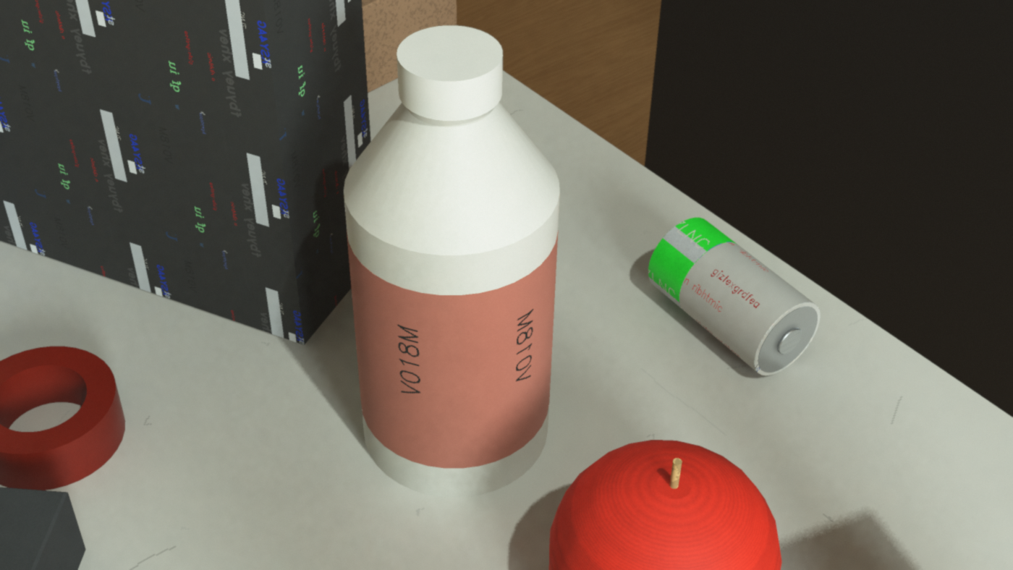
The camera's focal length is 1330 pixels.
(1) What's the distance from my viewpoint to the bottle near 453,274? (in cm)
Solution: Roughly 38.8 cm from the viewpoint.
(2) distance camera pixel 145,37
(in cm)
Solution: 44.3 cm.
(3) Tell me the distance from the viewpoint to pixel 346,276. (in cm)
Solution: The depth is 52.6 cm.
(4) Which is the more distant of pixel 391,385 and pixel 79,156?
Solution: That's pixel 79,156.
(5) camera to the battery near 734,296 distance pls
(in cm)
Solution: Roughly 49.1 cm.
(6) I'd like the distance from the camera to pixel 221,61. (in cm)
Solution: Somewhere near 43.5 cm.
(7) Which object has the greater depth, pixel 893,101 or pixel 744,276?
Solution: It would be pixel 893,101.
